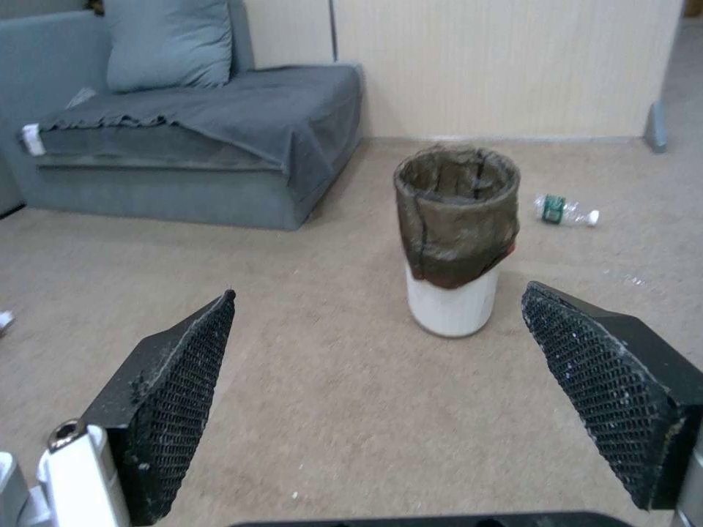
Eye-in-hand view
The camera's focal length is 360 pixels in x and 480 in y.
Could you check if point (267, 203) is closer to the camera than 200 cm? Yes.
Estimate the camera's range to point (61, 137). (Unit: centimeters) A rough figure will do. Somewhere near 132 cm.
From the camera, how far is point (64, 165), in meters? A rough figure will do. Estimated at 1.42 m.
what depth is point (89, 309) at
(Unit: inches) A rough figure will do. Somewhere near 39 in.
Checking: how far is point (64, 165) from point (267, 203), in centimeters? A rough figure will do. They're about 90 cm apart.
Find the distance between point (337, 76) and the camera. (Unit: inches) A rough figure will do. 57 in from the camera.
